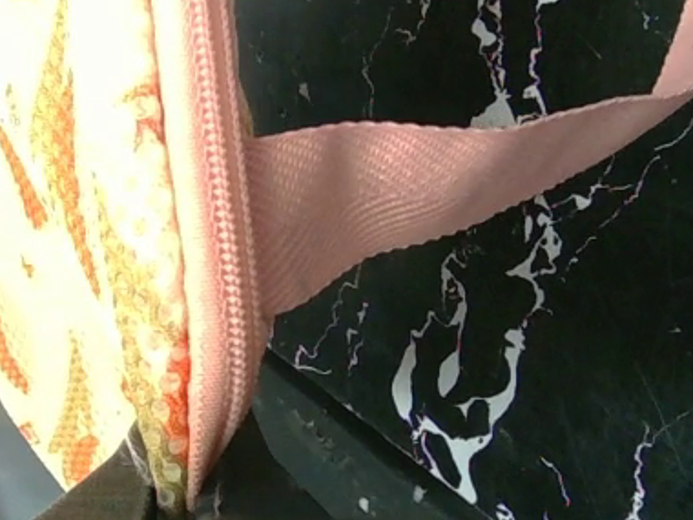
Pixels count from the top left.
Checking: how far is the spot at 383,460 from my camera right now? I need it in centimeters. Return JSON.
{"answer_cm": 26.4}
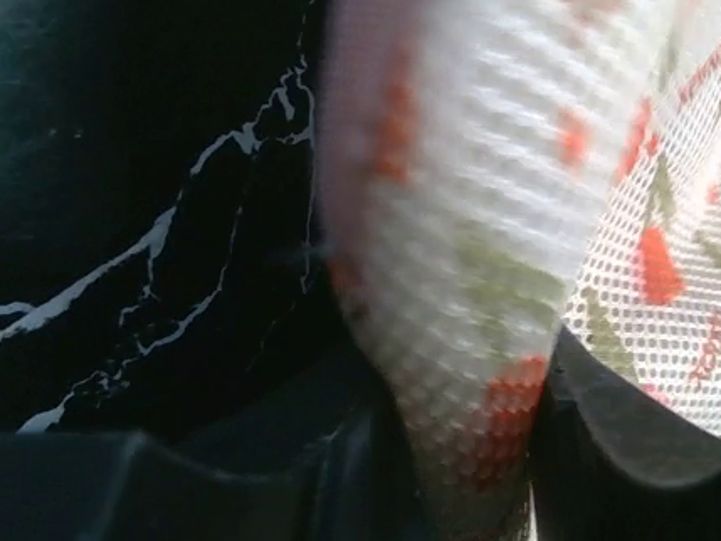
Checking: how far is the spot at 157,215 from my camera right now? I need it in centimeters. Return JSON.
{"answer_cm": 10.8}
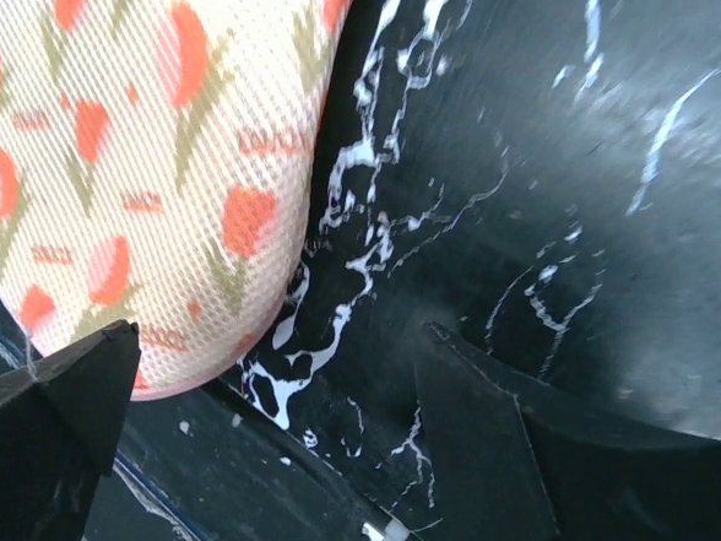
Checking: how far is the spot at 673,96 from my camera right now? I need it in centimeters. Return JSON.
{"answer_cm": 15.3}
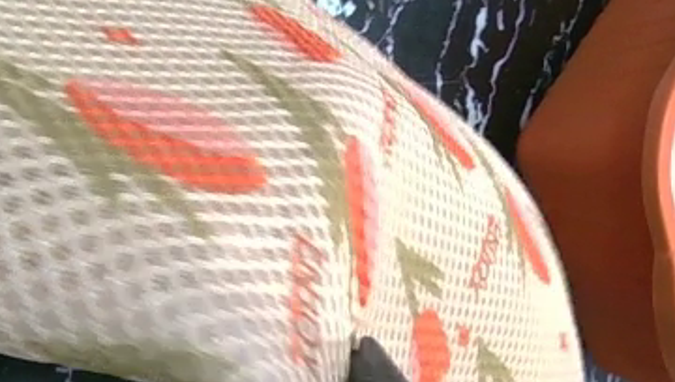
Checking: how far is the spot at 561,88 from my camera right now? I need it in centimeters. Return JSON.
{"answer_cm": 49.6}
